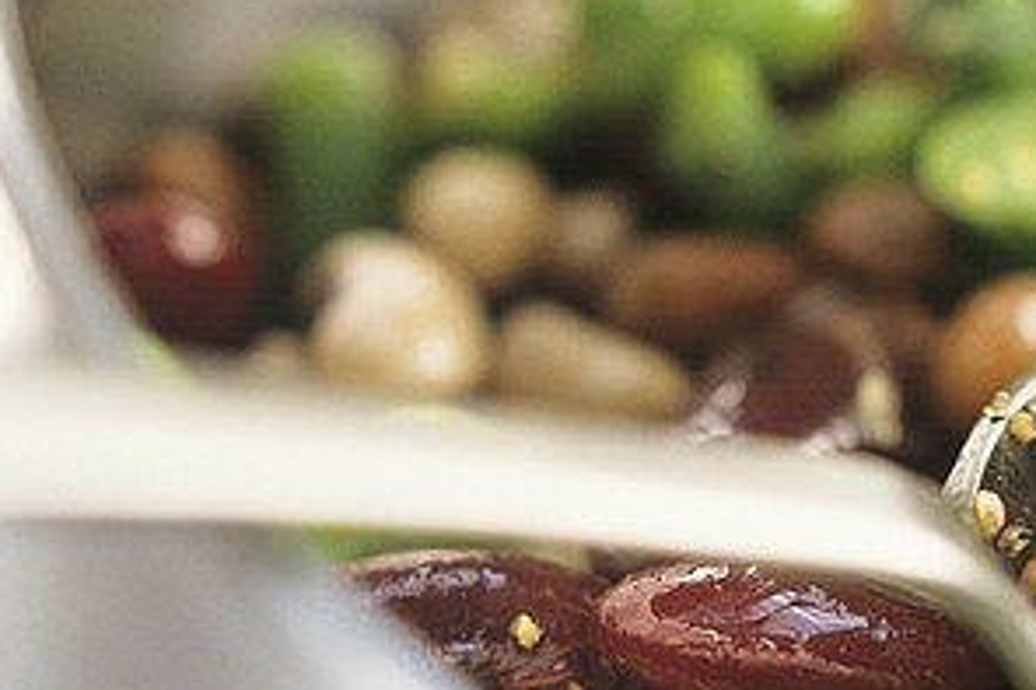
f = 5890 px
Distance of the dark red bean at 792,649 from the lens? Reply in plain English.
From the viewpoint of this photo, the dark red bean at 792,649 is 0.247 meters away.
